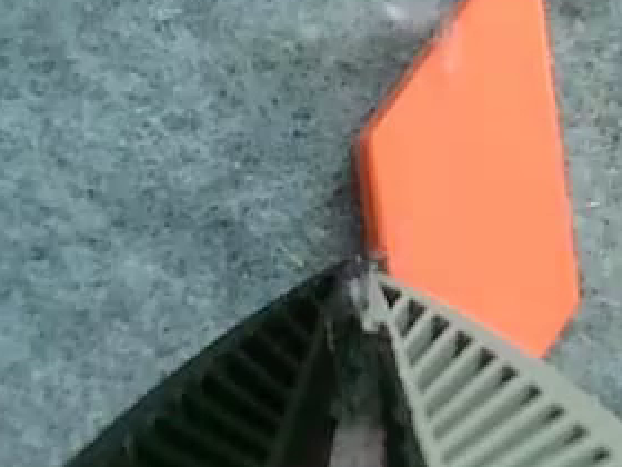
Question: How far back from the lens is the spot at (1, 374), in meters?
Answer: 0.125 m

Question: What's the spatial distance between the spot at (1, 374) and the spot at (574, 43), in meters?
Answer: 0.082 m

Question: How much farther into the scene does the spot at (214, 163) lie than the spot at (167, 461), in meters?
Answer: 0.029 m

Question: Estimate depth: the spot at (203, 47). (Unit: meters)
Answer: 0.123 m

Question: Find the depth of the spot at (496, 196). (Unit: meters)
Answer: 0.121 m

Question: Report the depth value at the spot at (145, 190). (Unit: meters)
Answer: 0.124 m

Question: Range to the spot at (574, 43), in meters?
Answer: 0.129 m

